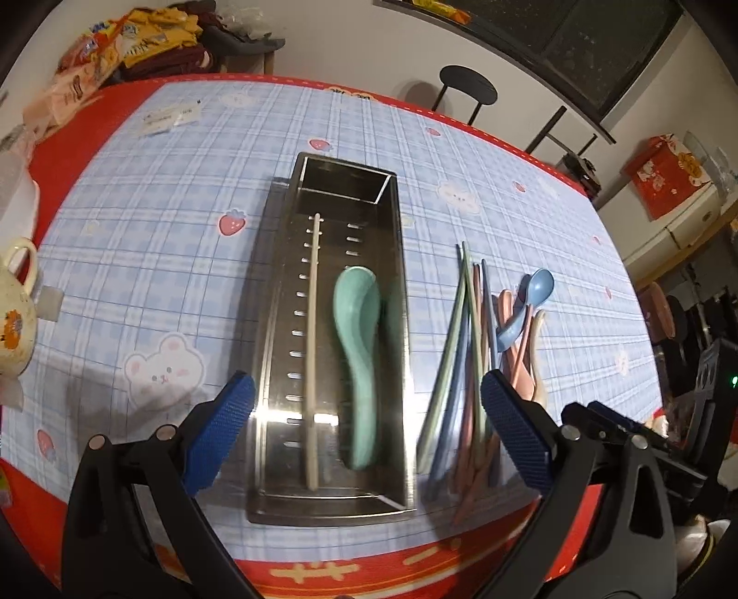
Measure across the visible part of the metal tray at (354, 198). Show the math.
Actual size ≈ 9.4 cm
Edge pixels: (257, 339), (407, 339)
Apparent size = 407 − 257 = 150 px
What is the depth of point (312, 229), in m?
0.249
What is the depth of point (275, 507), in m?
0.123
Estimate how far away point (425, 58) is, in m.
0.865
